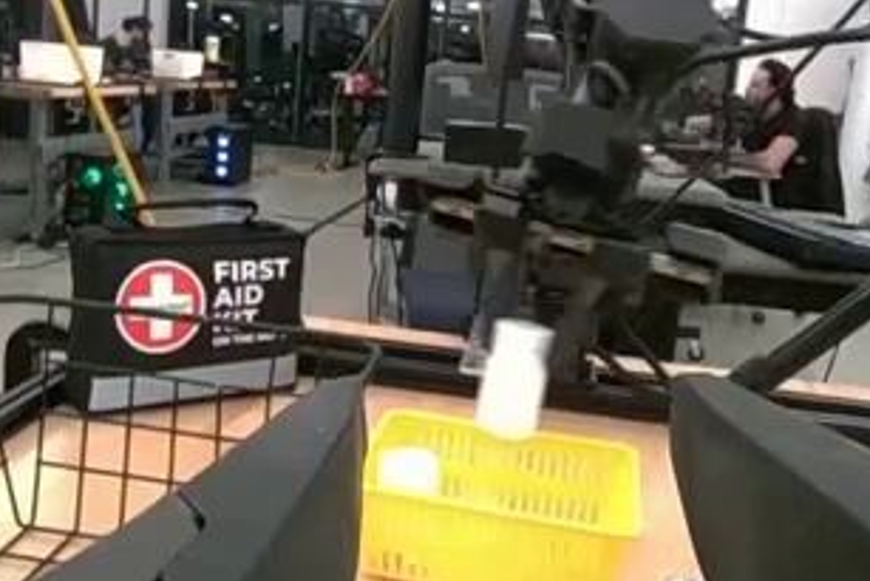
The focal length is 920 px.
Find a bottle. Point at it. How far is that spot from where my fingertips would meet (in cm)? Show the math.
Where the fingertips would meet: at (520, 405), depth ≈ 11.0 cm
Bottle: at (511, 378), depth ≈ 48.9 cm
Ahead = object depth - fingertip depth = 48.9 - 11.0 = 37.9 cm
Right of the fingertips ≈ 3.0 cm
Down from the fingertips ≈ 5.2 cm
Total distance = √(ahead² + right² + down²) = √(37.9² + 3.0² + 5.2²) = 38.4 cm
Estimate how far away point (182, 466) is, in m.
0.597
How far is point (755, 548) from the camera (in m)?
0.085
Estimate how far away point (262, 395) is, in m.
0.702
